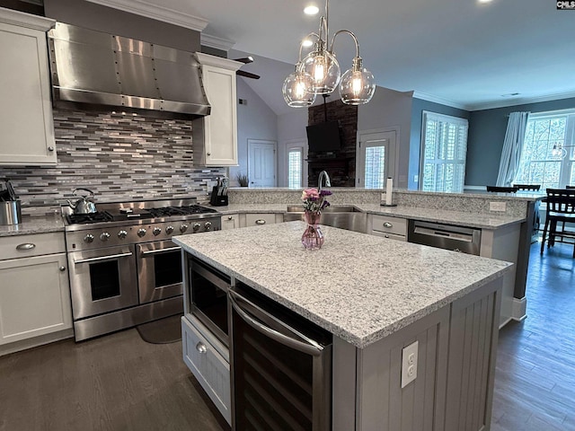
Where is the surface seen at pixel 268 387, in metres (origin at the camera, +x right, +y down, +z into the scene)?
(-0.07, 0.67, 1.27)

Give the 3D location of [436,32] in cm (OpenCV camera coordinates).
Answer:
(156, -191, 343)

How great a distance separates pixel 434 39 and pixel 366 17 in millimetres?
1018

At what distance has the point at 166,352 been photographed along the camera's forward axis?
7.98 ft

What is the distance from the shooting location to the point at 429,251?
170 cm

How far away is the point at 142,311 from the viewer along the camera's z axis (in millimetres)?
2832

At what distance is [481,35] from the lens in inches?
136

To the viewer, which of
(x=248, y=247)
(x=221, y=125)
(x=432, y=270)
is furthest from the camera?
(x=221, y=125)

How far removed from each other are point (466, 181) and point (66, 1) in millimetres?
7862

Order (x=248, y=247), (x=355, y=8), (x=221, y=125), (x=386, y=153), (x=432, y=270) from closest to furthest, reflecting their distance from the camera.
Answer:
(x=432, y=270), (x=248, y=247), (x=355, y=8), (x=221, y=125), (x=386, y=153)

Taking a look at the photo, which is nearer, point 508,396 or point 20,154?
point 508,396

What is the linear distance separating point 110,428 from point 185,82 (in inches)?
113

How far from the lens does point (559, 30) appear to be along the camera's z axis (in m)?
3.31

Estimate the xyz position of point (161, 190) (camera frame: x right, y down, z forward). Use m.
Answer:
(-1.37, -0.27, 3.55)

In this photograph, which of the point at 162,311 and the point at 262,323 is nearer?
the point at 262,323

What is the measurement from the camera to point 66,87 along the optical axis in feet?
8.29

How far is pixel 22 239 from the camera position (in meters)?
2.32

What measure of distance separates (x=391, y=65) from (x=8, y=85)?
13.9 ft

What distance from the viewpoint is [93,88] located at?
267cm

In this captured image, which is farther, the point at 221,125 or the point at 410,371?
the point at 221,125

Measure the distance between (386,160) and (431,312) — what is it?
5758 millimetres

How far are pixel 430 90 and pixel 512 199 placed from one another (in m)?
3.71

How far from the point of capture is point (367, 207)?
12.0ft
